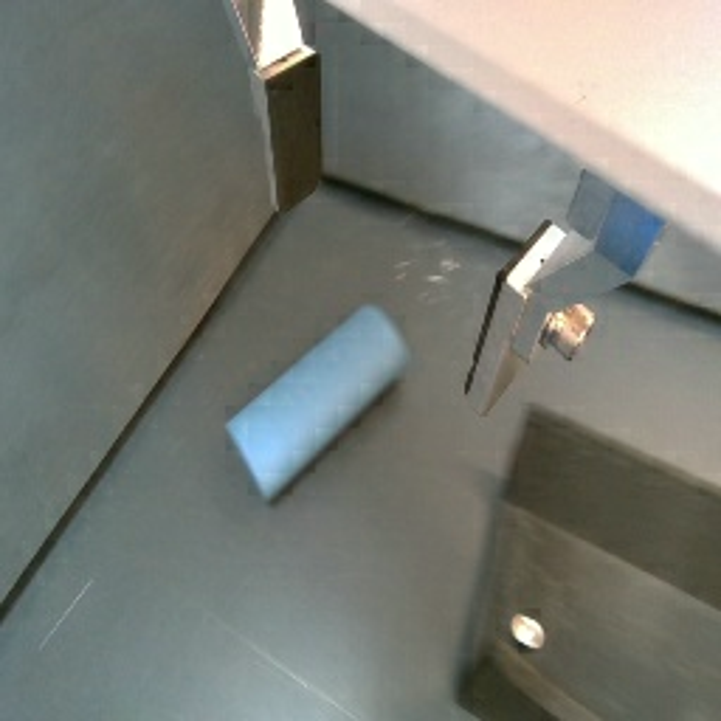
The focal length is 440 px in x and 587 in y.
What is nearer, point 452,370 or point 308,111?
point 308,111

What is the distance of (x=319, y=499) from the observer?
0.240 metres

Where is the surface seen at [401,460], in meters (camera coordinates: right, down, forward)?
(0.028, 0.041, 0.249)

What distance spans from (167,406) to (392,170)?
0.683 ft

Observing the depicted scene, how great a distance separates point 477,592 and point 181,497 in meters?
0.161

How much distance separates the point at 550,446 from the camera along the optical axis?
0.217 m

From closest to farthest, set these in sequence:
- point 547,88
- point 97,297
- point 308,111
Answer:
point 547,88
point 308,111
point 97,297

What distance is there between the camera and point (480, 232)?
325mm

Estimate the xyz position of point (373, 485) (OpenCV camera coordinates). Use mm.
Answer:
(12, 50, 242)

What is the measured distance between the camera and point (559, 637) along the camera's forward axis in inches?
7.76

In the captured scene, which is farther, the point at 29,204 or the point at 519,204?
the point at 519,204

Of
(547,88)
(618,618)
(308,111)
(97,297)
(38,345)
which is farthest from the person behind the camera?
(97,297)

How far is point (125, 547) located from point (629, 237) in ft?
0.803

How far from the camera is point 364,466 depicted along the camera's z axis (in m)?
0.248

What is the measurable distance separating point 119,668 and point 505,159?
1.068ft

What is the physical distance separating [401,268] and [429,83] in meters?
0.107

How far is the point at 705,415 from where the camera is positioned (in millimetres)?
253

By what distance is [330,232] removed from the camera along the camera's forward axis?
0.338m

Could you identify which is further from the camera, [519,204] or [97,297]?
[519,204]

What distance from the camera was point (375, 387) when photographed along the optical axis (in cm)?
25.2

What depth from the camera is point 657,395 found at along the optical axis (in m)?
0.261

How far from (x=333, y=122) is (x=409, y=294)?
0.429 feet

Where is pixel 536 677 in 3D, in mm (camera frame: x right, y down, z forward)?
(59, 76, 140)
